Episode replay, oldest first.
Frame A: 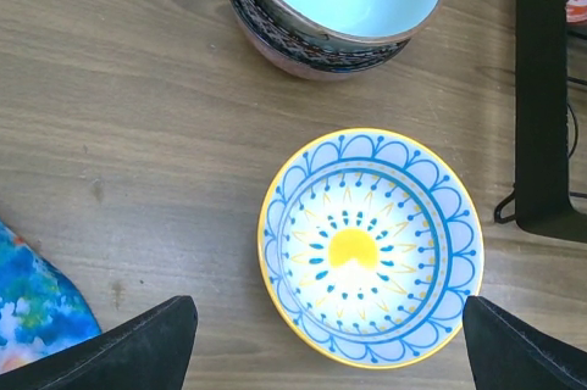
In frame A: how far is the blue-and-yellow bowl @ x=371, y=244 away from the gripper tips about 14.0 cm
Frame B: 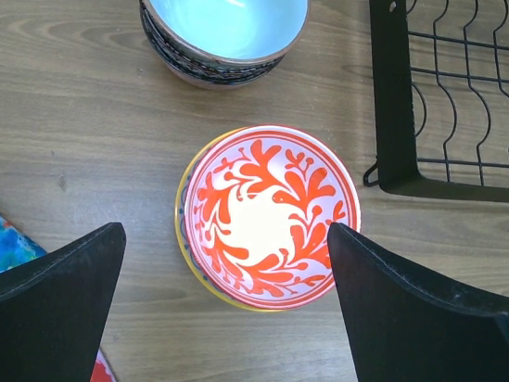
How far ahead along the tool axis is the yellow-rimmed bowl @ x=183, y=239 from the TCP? about 3.6 cm
